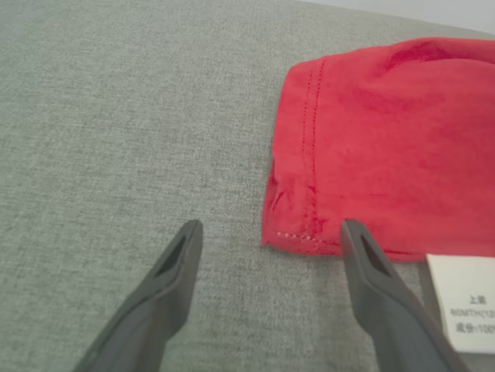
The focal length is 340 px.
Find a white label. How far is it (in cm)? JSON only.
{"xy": [472, 279], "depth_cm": 11.2}
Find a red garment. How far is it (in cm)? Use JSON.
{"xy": [450, 141], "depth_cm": 14.6}
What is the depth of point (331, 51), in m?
0.218
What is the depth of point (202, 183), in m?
0.134
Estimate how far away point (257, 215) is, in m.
0.128
